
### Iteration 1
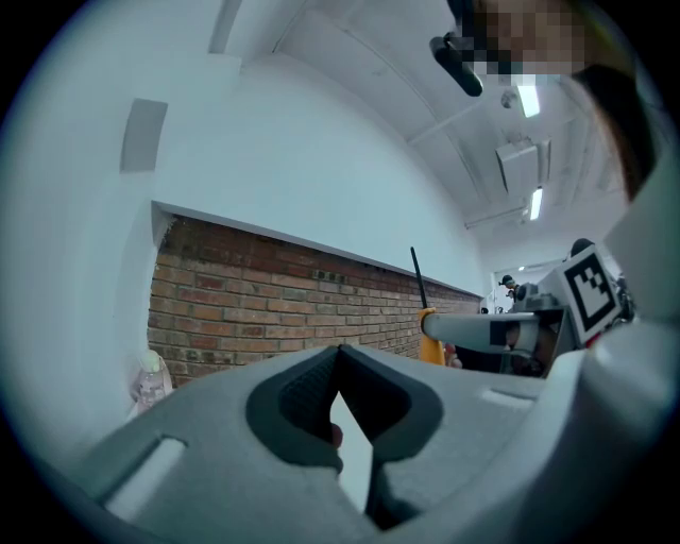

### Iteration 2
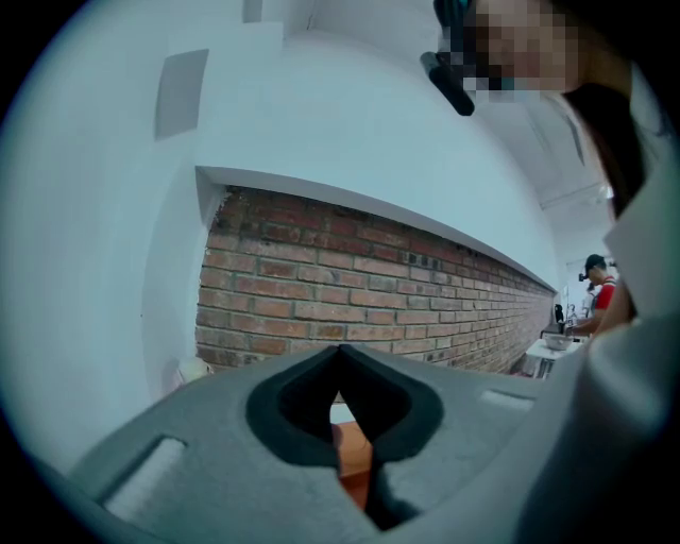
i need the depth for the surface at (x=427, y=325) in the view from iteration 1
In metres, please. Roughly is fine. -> 0.15
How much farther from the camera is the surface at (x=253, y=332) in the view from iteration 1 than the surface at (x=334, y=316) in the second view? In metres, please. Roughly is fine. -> 0.09

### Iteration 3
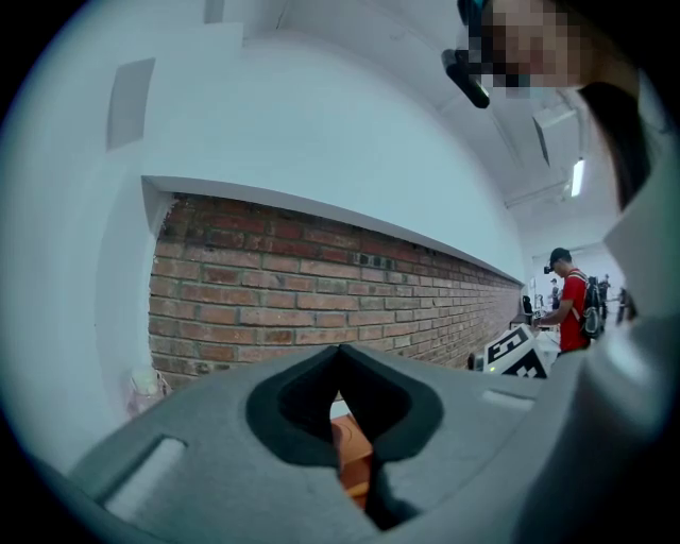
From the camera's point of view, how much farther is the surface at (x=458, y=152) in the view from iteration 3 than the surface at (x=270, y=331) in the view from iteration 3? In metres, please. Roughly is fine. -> 0.66
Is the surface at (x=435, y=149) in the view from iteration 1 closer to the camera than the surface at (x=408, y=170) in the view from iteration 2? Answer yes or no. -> no
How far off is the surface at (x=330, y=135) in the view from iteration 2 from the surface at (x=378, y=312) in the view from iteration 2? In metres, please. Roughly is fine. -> 0.60
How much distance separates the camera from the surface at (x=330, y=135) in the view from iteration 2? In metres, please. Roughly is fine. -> 0.40
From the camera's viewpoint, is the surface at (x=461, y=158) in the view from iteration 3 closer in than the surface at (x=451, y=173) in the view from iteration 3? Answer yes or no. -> no
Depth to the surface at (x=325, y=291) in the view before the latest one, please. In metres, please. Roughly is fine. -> 0.50
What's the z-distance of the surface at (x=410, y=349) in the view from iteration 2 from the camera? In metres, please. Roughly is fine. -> 0.57
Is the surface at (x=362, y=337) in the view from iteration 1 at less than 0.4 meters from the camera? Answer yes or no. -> no
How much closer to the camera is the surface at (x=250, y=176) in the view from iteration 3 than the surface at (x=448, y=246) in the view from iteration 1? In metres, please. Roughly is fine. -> 1.42
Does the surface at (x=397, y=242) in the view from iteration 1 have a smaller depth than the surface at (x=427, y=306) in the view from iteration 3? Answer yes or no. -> no
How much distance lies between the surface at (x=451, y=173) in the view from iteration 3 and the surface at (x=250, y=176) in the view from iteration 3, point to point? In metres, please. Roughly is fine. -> 1.24
